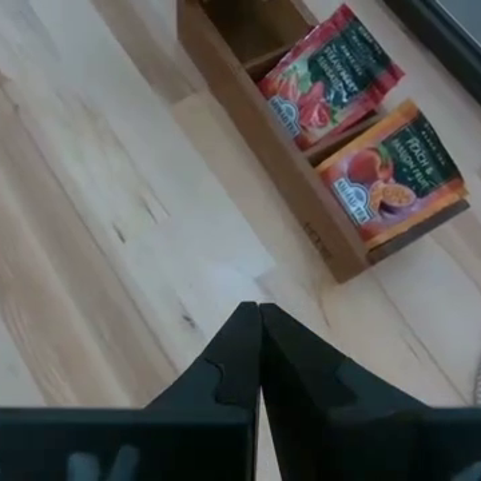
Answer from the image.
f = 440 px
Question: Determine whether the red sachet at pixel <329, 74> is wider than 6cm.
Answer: yep

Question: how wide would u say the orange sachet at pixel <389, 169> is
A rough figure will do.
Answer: 7cm

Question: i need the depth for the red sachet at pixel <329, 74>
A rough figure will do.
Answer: 28cm

